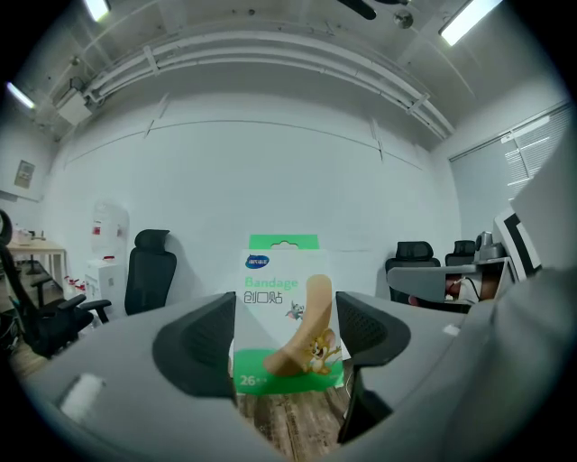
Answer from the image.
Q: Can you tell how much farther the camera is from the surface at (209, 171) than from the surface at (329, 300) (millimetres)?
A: 833
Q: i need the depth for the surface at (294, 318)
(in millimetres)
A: 79
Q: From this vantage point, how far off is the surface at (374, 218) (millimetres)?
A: 1131
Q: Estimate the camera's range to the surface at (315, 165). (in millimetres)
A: 1077
